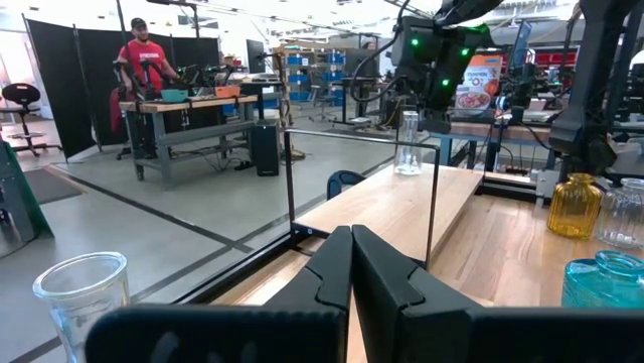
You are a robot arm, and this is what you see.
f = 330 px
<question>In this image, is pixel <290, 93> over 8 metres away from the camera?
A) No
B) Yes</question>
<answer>A</answer>
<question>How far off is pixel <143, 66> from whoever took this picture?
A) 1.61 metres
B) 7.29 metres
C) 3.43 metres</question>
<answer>C</answer>
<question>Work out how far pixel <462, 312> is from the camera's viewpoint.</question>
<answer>0.04 metres</answer>
